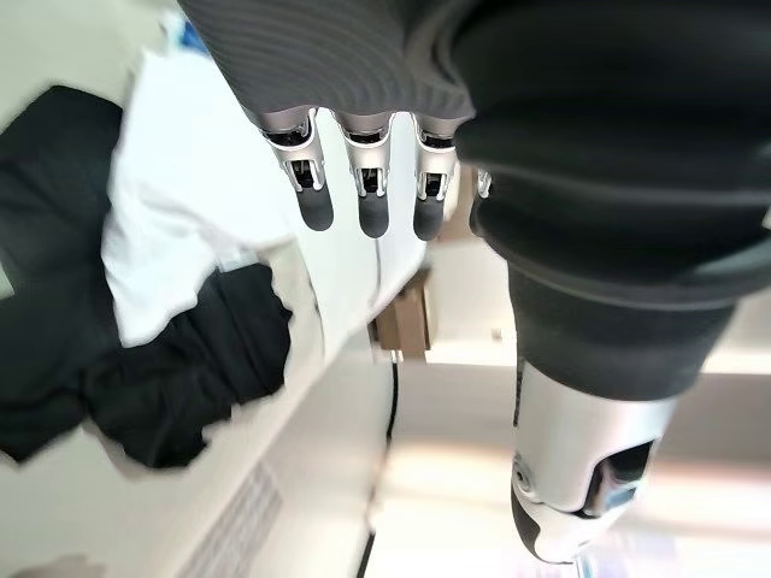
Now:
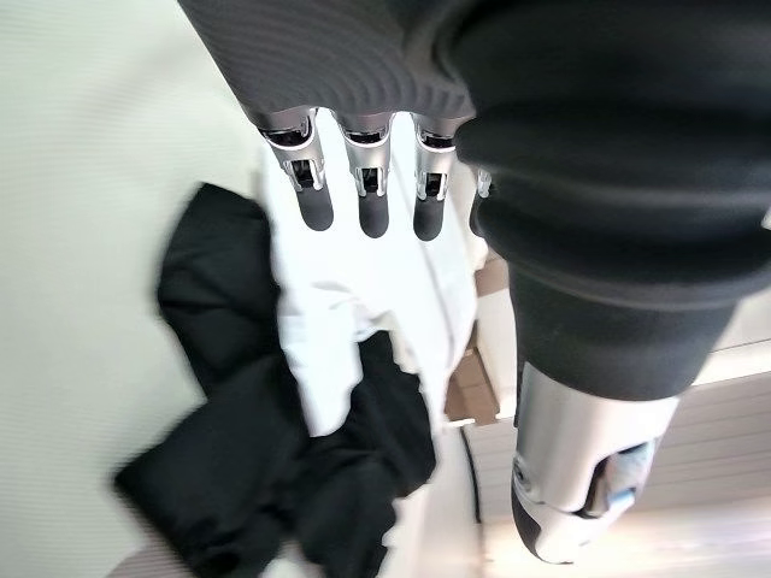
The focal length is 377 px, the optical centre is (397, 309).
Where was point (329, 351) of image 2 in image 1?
[151, 272]
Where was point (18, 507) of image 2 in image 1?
out of view
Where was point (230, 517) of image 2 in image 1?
[25, 390]
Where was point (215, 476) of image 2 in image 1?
[11, 355]
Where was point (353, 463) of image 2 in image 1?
[169, 370]
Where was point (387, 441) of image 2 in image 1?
[221, 358]
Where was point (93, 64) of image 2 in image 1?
out of view
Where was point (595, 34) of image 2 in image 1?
on the gripper
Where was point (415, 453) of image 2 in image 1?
[256, 373]
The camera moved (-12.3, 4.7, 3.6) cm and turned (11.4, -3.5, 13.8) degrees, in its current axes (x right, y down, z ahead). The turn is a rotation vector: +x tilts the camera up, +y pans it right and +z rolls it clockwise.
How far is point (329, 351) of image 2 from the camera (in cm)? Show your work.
In image 1: (151, 272)
Lens distortion: small
Without the rotation = (151, 272) rotated by (-11.4, 3.5, -13.8) degrees = (186, 402)
Shift in x = 186 − 329 = -143 px
Pixels from centre = 186 − 397 = -211 px
Depth = (focal length × move right − pixels from centre × move ahead) ÷ shift = (377 × (-12.3) − (-211) × 3.6) ÷ (-143) = (-4637.1 − (-759.6)) ÷ (-143) = -3877.5 ÷ (-143) = 27.1 cm
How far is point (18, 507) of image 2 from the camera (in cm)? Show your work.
In image 1: out of view, so can't triangulate
Estimated depth ≈ 16.7 cm
